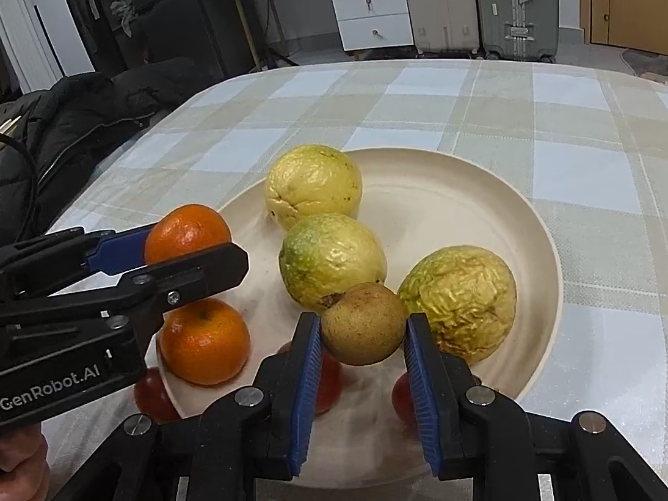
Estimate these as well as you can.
Operator: How wide is the small brown pear-like fruit from the gripper's point of view, in mm? Format: JSON
Robot: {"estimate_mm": 26}
Operator: Figure out whether the orange at (x=204, y=340) or the small brown pear-like fruit is nearer the camera. Format: JSON
Robot: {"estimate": "small brown pear-like fruit"}
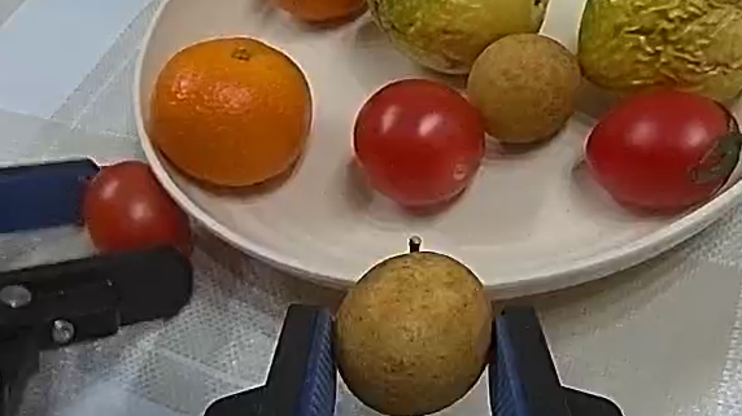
Operator: How wide is the small brown round fruit at (x=526, y=77) from the gripper's point of view, in mm? Format: JSON
Robot: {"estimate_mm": 26}
